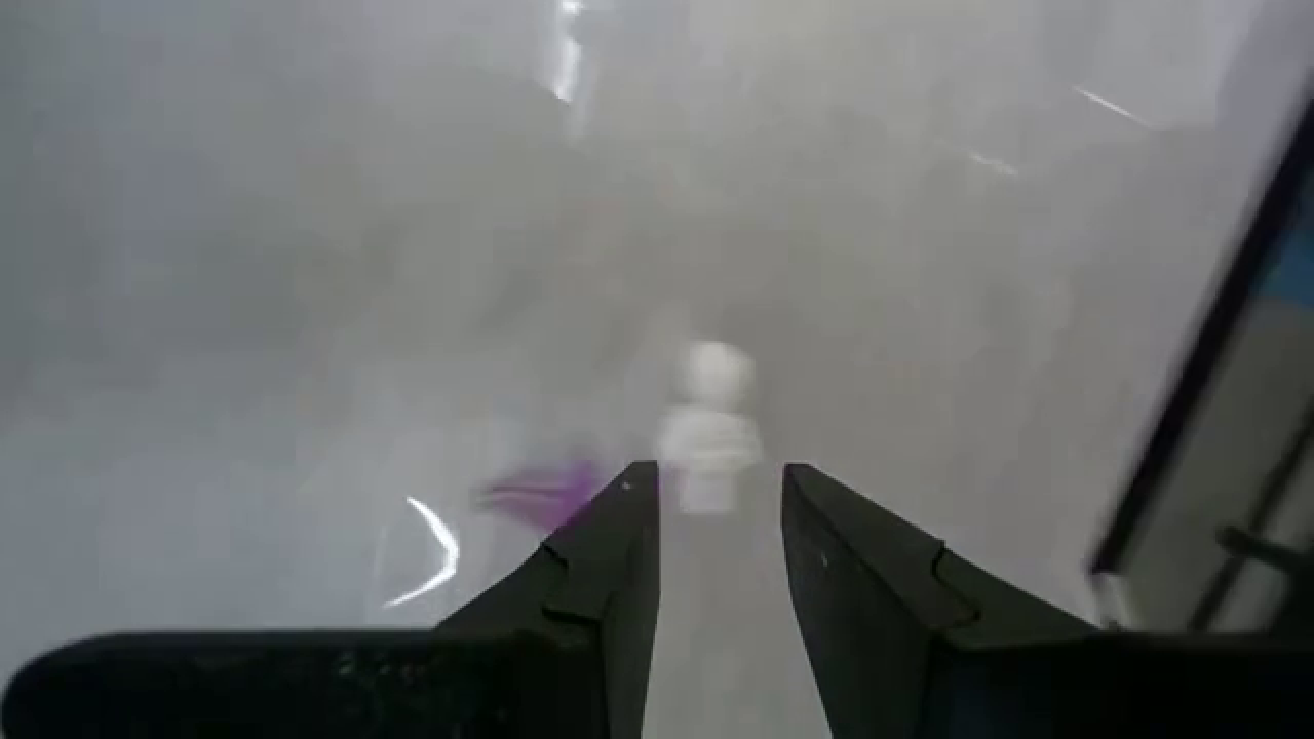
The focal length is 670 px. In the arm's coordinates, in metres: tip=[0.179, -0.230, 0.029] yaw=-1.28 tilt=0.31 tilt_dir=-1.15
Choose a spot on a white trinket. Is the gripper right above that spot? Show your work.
White trinket: pixel (711, 434)
Where the gripper would land: (659, 415)
Offset right in the picture ≈ 0.012 m
Offset up in the picture ≈ -0.007 m
Picture right, in the arm's axes = (cos(yaw), sin(yaw)) = (cos(-1.28), sin(-1.28)) = (0.287, -0.958)
Picture up, in the arm's axes = (-sin(yaw), cos(yaw)) = (0.958, 0.287)
Move = offset right · picture right + offset up · picture up = 0.012 · (0.287, -0.958) + (-0.007) · (0.958, 0.287) = (-0.003, -0.014) m
New position = tip + move = (0.179, -0.230) + (-0.003, -0.014) = (0.176, -0.244) m
Length of the move = √((-0.003)² + (-0.014)²) = 0.014 m
Lined up (within 0.02 m)? 0.014 < 0.02, so yes
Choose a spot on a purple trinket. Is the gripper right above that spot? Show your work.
Purple trinket: pixel (543, 493)
Where the gripper would land: (659, 415)
Offset right in the picture ≈ -0.025 m
Offset up in the picture ≈ -0.015 m
Picture right, in the arm's axes = (cos(yaw), sin(yaw)) = (cos(-1.28), sin(-1.28)) = (0.287, -0.958)
Picture up, in the arm's axes = (-sin(yaw), cos(yaw)) = (0.958, 0.287)
Move = offset right · picture right + offset up · picture up = -0.025 · (0.287, -0.958) + (-0.015) · (0.958, 0.287) = (-0.022, 0.020) m
New position = tip + move = (0.179, -0.230) + (-0.022, 0.020) = (0.157, -0.210) m
Length of the move = √((-0.022)² + 0.020²) = 0.030 m
Lined up (within 0.02 m)? 0.030 ≥ 0.02, so no
